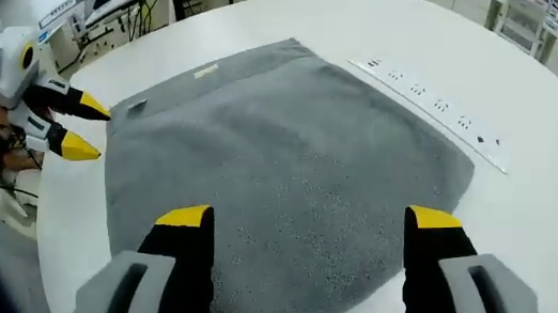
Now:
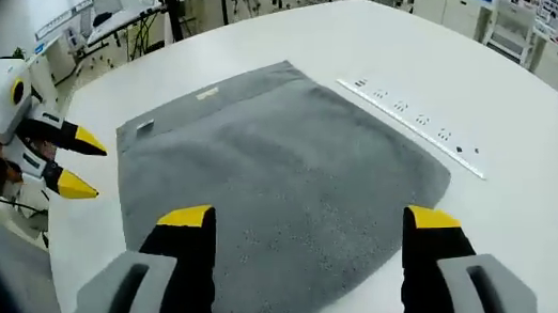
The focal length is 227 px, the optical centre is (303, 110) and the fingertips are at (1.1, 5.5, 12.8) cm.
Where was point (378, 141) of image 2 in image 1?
[395, 125]
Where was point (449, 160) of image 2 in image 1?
[471, 151]
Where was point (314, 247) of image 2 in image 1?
[321, 249]
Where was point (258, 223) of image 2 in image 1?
[254, 219]
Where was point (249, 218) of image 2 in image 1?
[244, 211]
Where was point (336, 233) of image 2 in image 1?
[346, 232]
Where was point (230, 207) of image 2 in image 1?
[224, 197]
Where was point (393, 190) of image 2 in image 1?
[412, 183]
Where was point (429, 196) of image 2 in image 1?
[452, 188]
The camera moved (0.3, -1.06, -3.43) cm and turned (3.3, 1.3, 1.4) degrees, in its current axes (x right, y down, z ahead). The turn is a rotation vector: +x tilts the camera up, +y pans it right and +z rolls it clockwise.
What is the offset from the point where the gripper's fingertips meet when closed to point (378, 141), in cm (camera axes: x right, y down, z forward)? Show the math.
Same point in image 1: (395, 125)
Lens distortion: too large to triangulate
Depth by eye ≈ 27.9 cm
Right of the camera ≈ 9.8 cm
Down from the camera ≈ 4.0 cm
Offset = (right, down, depth) − fingertips = (9.8, 4.0, 27.9) − (1.1, 5.5, 12.8) = (8.7, -1.5, 15.1) cm
Would the fingertips close on that exact spot? no
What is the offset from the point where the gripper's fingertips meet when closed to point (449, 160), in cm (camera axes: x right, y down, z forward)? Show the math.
Same point in image 1: (471, 151)
Lens distortion: too large to triangulate
Depth by eye ≈ 24.5 cm
Right of the camera ≈ 19.0 cm
Down from the camera ≈ 6.6 cm
Offset = (right, down, depth) − fingertips = (19.0, 6.6, 24.5) − (1.1, 5.5, 12.8) = (17.9, 1.1, 11.7) cm
Would the fingertips close on that exact spot? no
